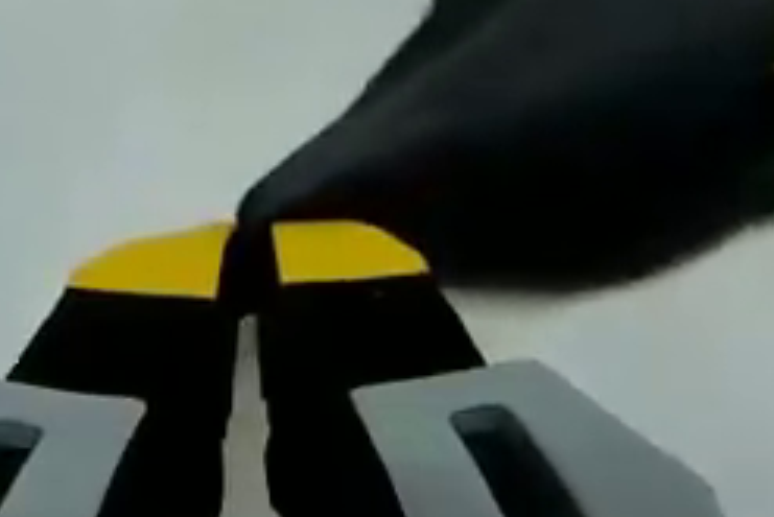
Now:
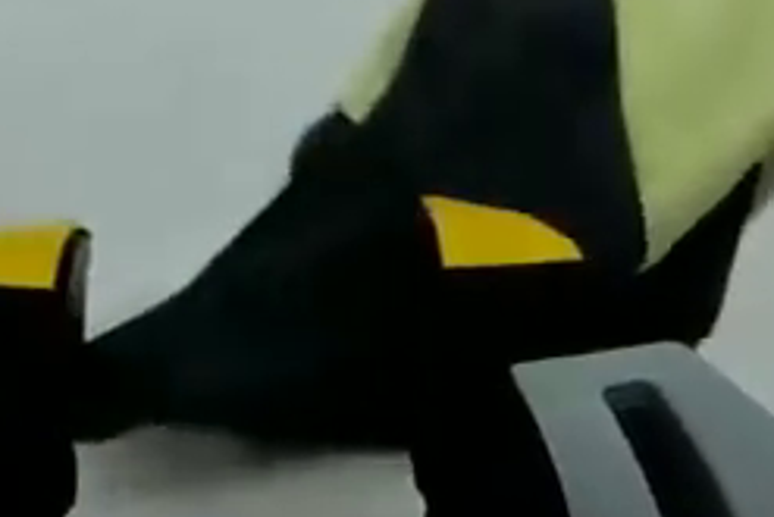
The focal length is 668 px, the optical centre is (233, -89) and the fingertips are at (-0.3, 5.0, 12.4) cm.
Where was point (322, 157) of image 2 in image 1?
out of view
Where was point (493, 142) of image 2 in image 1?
out of view
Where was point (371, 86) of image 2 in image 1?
out of view
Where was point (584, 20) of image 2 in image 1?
out of view
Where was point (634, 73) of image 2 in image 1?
out of view
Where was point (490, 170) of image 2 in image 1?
[599, 5]
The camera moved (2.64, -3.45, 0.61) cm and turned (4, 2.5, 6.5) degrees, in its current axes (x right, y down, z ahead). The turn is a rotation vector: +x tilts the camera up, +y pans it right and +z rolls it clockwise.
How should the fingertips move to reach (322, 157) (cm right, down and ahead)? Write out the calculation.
Same point in image 1: out of view, so can't triangulate
Depth by eye ≈ 15.5 cm
Right of the camera ≈ 2.2 cm
Down from the camera ≈ 6.1 cm
Offset = (right, down, depth) − fingertips = (2.2, 6.1, 15.5) − (-0.3, 5.0, 12.4) = (2.5, 1.1, 3.1) cm
Between the fingers? no
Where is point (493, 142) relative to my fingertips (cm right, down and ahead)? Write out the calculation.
Same point in image 1: out of view, so can't triangulate
Depth by eye ≈ 14.2 cm
Right of the camera ≈ 6.1 cm
Down from the camera ≈ 5.5 cm
Offset = (right, down, depth) − fingertips = (6.1, 5.5, 14.2) − (-0.3, 5.0, 12.4) = (6.4, 0.5, 1.8) cm
Between the fingers? no
